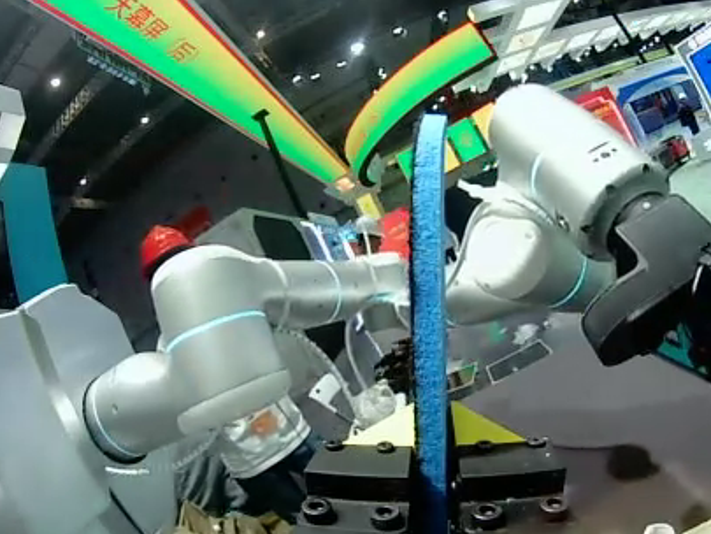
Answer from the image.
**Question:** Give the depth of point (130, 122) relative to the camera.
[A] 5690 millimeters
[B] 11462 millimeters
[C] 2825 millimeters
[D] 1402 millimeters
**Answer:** [A]

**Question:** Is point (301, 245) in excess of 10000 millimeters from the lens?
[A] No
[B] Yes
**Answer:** [A]

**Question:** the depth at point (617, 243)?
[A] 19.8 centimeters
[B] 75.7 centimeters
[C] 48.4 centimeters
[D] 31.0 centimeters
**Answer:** [A]

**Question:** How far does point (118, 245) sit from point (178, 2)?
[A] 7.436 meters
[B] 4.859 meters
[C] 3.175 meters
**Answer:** [B]

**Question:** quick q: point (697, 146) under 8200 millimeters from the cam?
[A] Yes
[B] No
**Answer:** [A]

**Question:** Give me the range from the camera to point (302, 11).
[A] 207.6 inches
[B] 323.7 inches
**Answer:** [A]

